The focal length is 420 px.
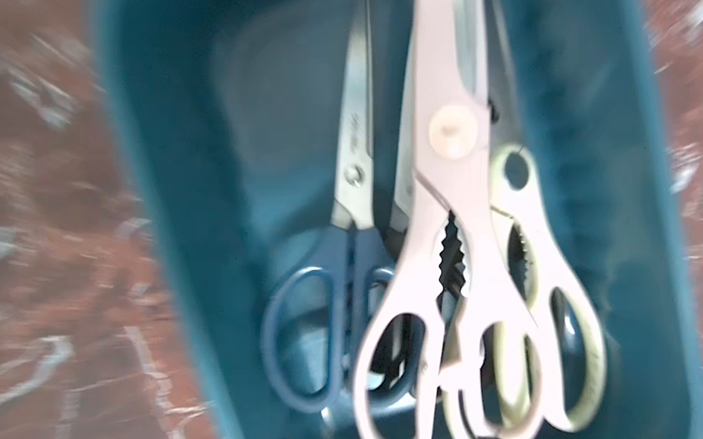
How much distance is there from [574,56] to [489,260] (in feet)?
0.262

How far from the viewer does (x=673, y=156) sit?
197 mm

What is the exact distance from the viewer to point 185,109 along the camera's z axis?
167 mm

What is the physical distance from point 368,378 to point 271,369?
0.130 feet

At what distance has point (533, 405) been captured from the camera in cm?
17.1

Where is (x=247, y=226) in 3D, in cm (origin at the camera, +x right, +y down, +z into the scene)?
(-4.5, 0.3, 19.2)

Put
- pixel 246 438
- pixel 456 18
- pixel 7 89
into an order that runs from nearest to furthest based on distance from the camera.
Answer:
pixel 456 18 < pixel 246 438 < pixel 7 89

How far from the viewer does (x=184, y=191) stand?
0.153m

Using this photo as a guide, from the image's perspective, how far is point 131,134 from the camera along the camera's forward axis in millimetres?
132

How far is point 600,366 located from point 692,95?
13.3 centimetres

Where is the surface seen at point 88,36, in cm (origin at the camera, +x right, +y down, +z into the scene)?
(-11.3, -7.5, 19.3)

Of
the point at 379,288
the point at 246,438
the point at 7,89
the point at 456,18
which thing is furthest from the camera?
the point at 7,89

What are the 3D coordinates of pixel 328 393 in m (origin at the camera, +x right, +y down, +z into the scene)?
(-0.009, 0.067, 0.174)

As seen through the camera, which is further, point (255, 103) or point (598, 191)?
point (255, 103)

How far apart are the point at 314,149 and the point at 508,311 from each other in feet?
0.347

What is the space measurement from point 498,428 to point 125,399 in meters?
0.175

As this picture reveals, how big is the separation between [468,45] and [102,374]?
213 millimetres

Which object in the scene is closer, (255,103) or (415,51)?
(415,51)

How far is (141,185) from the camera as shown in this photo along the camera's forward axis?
0.134m

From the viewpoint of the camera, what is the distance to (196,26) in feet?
0.557

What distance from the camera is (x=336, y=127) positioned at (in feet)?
0.628

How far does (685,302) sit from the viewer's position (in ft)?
0.445

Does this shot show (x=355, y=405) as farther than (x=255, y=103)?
No
